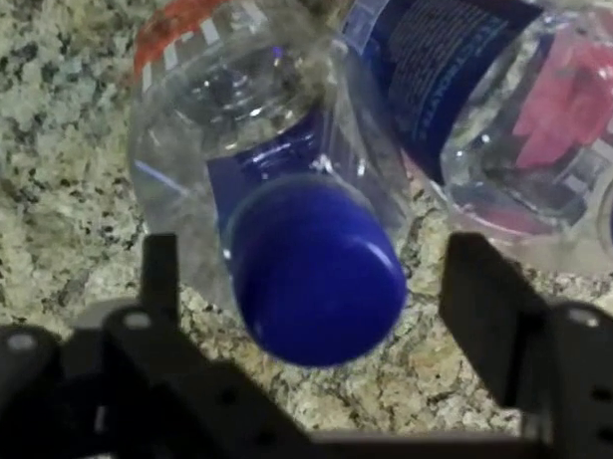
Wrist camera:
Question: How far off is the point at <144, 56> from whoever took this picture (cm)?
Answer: Roughly 21.4 centimeters

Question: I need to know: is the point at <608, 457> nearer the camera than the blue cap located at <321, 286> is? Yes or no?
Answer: Yes

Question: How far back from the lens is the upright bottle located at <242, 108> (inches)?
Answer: Roughly 6.7 inches

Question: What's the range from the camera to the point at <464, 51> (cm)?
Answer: Roughly 19.0 centimeters

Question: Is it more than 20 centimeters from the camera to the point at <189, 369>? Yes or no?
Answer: No

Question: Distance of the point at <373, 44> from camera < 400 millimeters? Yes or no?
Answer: Yes

